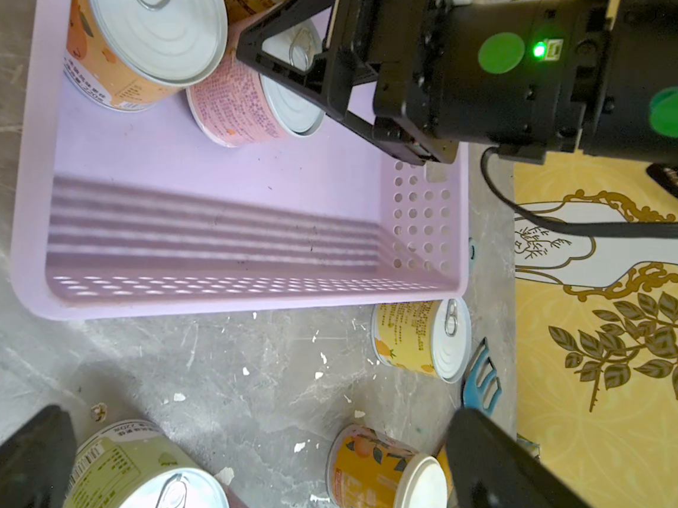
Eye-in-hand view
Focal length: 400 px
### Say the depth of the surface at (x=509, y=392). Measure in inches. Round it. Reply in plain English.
Relative to the camera, the surface at (x=509, y=392) sits at a depth of 27 inches.

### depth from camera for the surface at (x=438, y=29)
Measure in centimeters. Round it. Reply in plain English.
The camera sees the surface at (x=438, y=29) at a depth of 17 centimeters.

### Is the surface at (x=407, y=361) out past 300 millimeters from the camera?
Yes

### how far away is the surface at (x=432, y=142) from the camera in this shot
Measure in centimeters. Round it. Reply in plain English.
The distance between the lens and the surface at (x=432, y=142) is 20 centimeters.

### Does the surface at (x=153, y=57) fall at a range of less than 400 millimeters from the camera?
Yes

